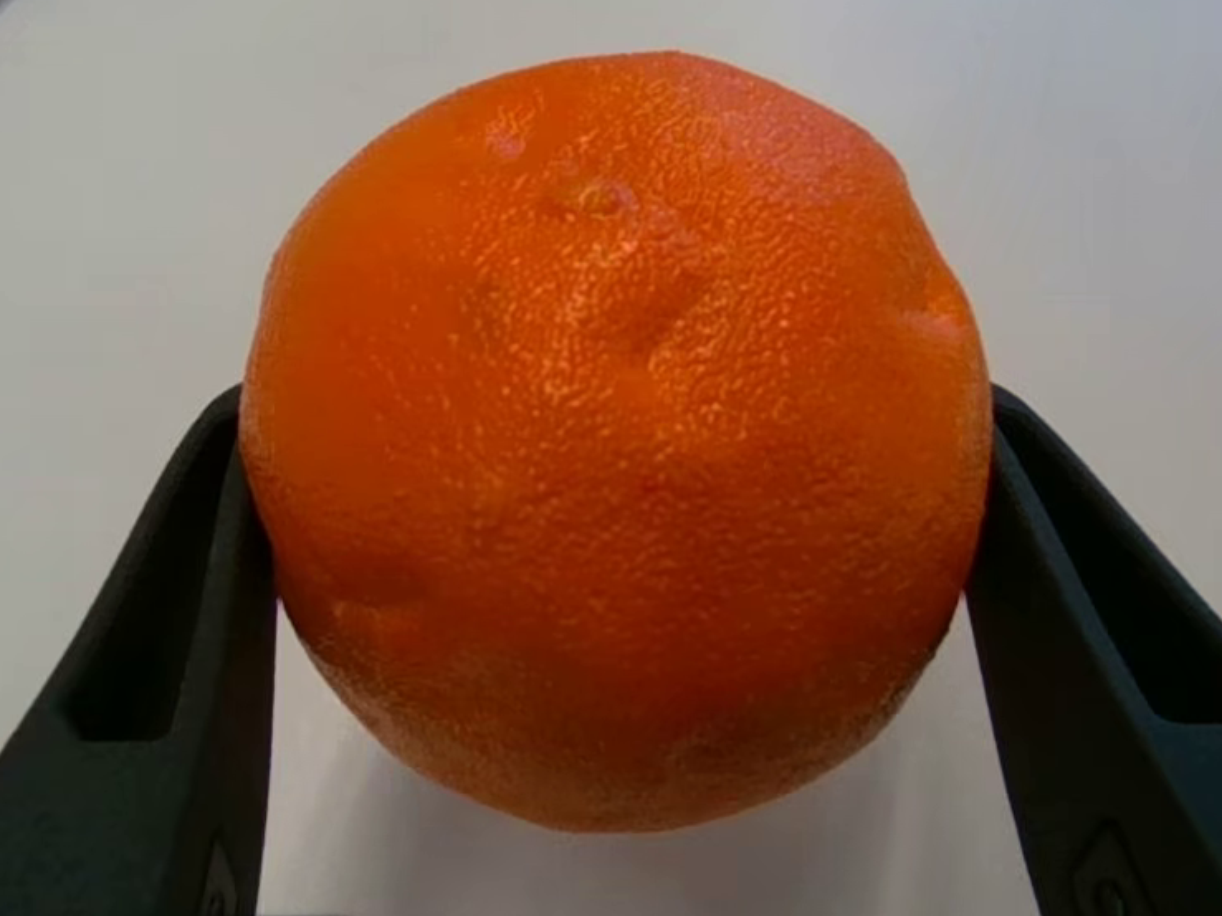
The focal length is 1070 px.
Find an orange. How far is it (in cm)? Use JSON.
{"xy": [617, 400], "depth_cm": 7.7}
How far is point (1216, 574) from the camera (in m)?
0.17
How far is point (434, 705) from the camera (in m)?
0.09
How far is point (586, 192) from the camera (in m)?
0.08
